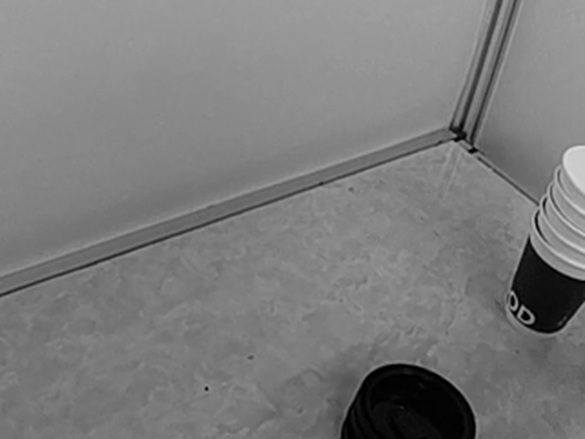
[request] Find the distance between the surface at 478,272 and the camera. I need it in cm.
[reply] 64.7
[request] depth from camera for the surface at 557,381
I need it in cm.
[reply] 54.6
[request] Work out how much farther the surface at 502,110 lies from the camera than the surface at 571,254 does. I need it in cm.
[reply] 34.0
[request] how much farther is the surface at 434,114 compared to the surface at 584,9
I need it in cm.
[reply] 15.1
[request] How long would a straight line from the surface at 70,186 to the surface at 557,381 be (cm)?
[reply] 47.7
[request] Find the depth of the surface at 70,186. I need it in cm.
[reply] 55.6
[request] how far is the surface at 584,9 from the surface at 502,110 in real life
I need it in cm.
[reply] 19.6
